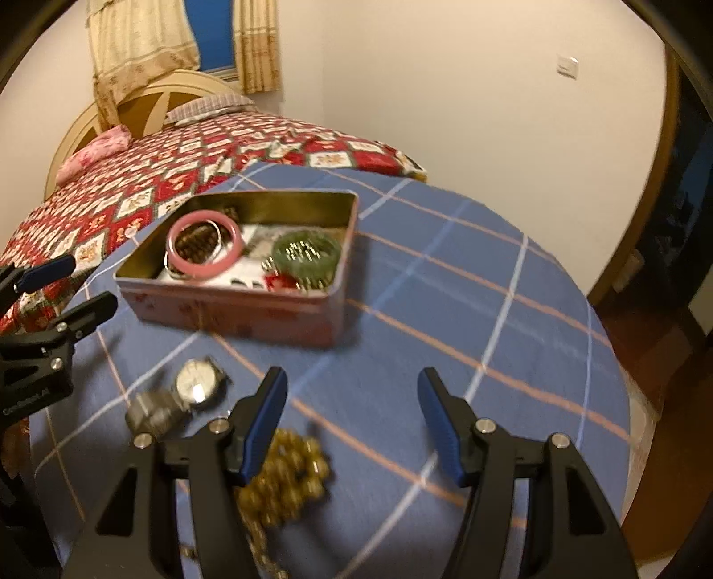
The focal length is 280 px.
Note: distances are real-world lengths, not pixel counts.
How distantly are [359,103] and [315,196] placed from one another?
191.4 cm

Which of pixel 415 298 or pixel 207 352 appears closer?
pixel 207 352

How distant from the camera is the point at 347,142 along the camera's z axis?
0.547 metres

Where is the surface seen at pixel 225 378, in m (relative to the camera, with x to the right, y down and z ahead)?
(-0.081, 0.049, 0.163)

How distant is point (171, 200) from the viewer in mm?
367

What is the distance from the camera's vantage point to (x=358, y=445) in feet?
0.448

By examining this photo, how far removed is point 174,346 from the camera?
17.8 centimetres

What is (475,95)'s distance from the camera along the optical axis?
906 mm

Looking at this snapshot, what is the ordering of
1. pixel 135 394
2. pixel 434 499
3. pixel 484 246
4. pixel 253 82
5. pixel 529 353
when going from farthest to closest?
pixel 253 82
pixel 484 246
pixel 529 353
pixel 135 394
pixel 434 499

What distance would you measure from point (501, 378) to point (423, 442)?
0.073 m

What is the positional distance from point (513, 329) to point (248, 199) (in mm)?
284

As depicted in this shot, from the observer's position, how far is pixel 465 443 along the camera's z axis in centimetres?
6.9

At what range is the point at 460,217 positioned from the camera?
0.990 ft

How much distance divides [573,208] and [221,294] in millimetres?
1257

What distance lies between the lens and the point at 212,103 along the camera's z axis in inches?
51.38

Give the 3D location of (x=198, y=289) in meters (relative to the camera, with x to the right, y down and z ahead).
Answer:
(-0.096, -0.009, 0.157)

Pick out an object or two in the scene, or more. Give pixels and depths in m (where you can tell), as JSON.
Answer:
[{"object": "round table", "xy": [490, 311], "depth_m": 0.203}, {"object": "green bangle", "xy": [307, 254]}, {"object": "gold bead necklace", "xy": [285, 481]}, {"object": "wristwatch", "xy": [196, 387], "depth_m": 0.145}, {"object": "pink bangle", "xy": [206, 249]}, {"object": "open pink tin", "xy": [231, 307], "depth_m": 0.164}]

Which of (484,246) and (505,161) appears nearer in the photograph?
(484,246)
